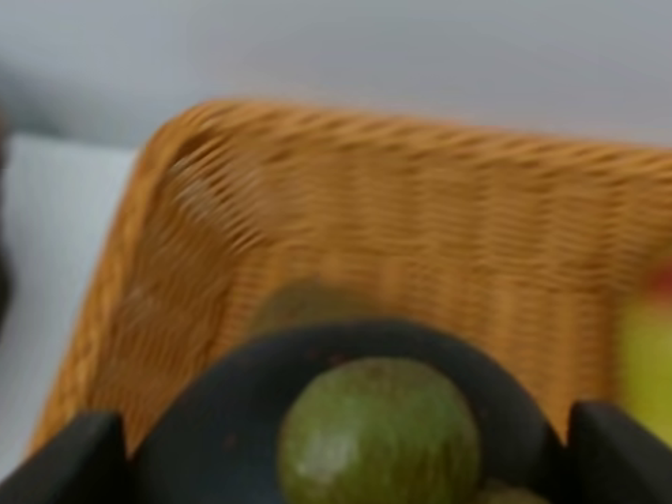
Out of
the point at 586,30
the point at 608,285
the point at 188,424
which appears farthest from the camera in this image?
the point at 608,285

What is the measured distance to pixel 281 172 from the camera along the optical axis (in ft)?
1.11

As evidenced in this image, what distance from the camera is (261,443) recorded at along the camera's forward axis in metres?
0.10

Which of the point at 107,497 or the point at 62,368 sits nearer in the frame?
the point at 107,497

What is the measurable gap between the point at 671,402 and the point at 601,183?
3.22 inches

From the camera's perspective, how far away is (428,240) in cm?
35.2

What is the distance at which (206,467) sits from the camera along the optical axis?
0.10m

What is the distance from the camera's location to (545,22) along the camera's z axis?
28.1 cm

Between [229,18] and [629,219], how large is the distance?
0.560 feet

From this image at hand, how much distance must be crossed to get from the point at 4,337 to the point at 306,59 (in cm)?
18.2

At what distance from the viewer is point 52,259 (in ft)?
1.24

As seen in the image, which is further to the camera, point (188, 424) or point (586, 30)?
point (586, 30)

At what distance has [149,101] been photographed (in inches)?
14.67

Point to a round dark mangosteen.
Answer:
[199,454]

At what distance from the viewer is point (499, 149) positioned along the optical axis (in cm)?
31.1

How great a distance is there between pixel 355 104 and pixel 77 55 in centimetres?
12.4

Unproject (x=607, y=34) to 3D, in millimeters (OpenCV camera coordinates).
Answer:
(91, -73, 280)

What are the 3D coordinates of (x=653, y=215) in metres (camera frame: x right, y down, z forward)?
(0.120, -0.014, 0.316)
